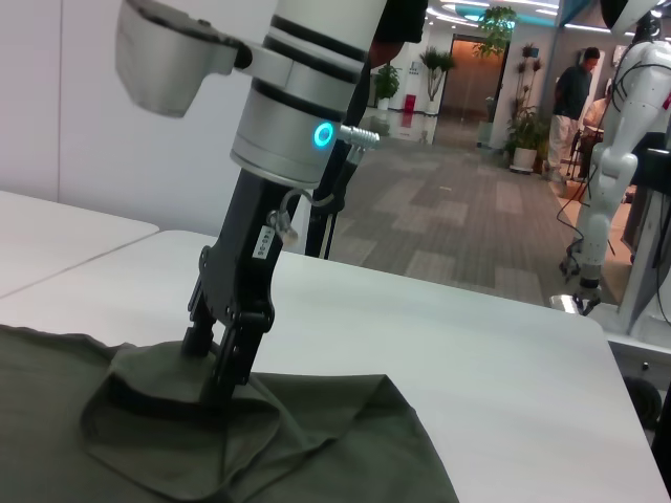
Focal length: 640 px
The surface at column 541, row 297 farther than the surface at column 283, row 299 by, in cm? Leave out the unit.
219.8
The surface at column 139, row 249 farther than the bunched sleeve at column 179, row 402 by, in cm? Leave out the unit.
37.2
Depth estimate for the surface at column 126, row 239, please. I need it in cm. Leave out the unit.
83.9
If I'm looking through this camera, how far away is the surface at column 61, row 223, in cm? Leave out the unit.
86.7
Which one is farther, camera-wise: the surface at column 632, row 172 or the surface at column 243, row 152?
surface at column 632, row 172
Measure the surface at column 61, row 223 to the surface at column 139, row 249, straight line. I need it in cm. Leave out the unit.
13.8
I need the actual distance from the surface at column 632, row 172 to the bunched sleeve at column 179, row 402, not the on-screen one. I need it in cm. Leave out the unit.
181.9
